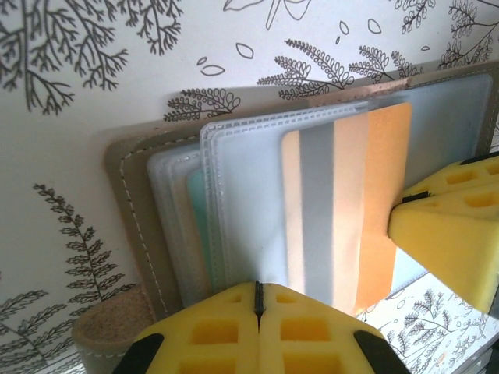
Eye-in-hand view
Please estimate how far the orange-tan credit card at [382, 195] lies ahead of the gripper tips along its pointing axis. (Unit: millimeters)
30 millimeters
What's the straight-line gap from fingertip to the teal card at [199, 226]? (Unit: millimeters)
33 millimeters
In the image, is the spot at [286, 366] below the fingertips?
yes
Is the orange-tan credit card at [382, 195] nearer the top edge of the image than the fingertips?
yes
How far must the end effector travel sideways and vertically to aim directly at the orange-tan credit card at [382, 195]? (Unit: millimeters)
46 millimeters right and 20 millimeters up
